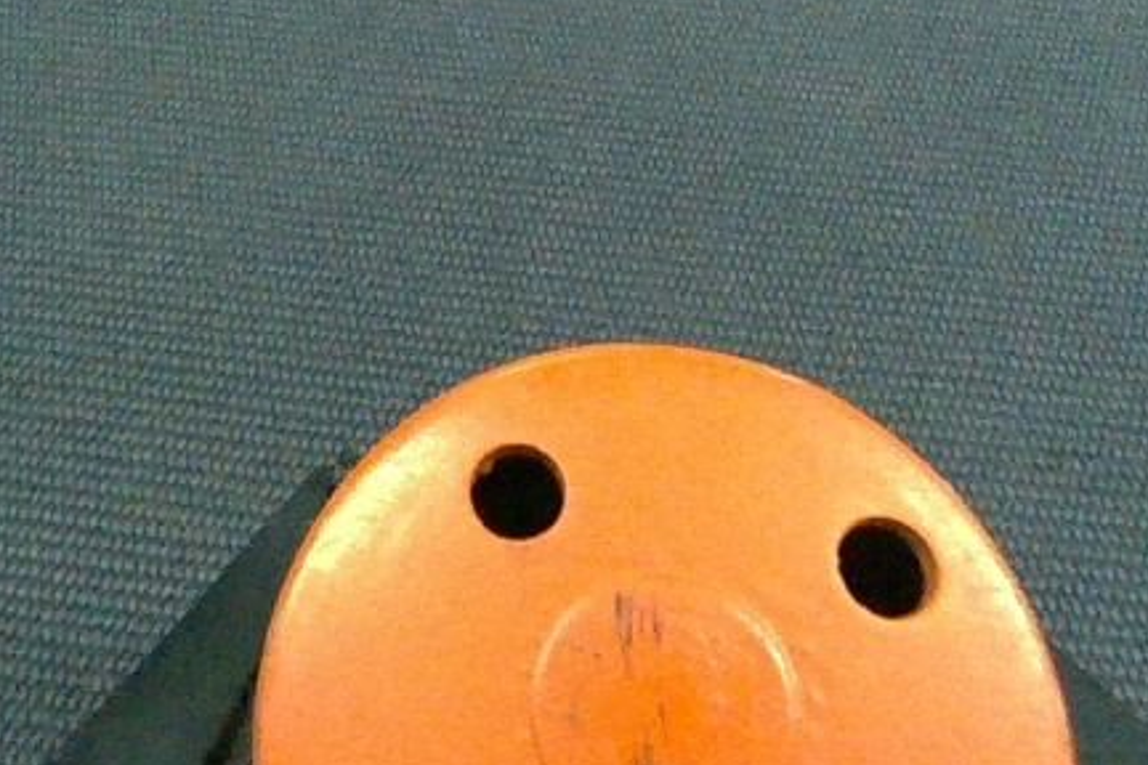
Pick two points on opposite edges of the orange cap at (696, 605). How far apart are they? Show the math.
Physical size ≈ 4.8 cm
Opposite edges: (280, 605), (1027, 605)
Size in pixels = 1027 − 280 = 747 px
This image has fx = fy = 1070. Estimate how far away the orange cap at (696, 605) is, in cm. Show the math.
Distance from the camera = focal length × physical size / size in pixels = 1070 × 4.8 / 747 = 6.9 cm
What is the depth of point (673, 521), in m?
0.068
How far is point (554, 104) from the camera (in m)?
0.182
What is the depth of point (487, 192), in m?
0.171
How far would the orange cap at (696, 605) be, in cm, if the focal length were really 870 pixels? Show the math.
Distance from the camera = focal length × physical size / size in pixels = 870 × 4.8 / 747 = 5.6 cm
